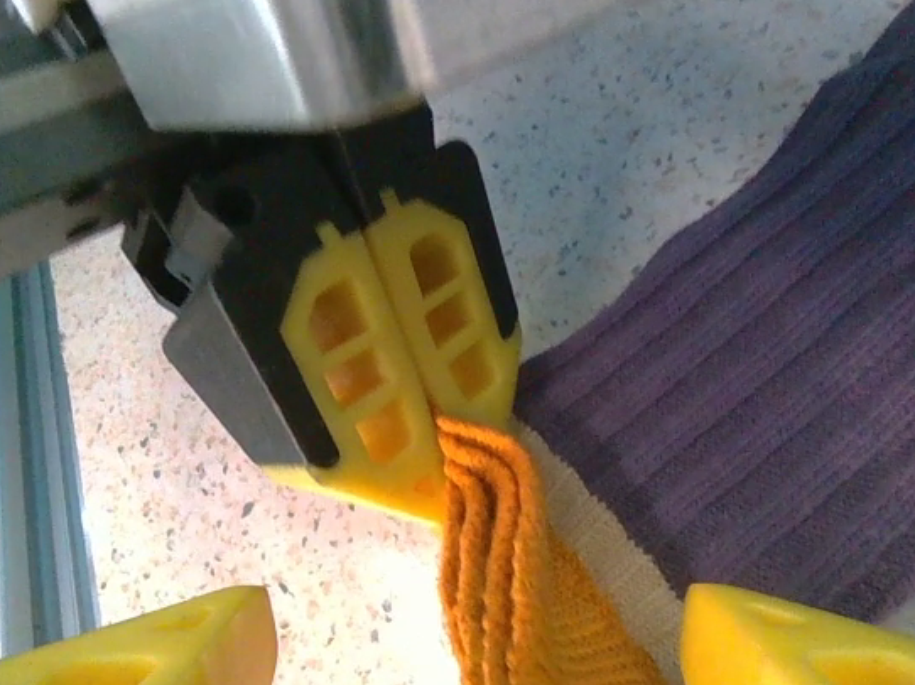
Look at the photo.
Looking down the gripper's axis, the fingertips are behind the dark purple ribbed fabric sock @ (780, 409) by 1.4 in.
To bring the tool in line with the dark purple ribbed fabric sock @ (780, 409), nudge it right.
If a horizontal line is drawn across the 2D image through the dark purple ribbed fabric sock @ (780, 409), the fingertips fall below it.
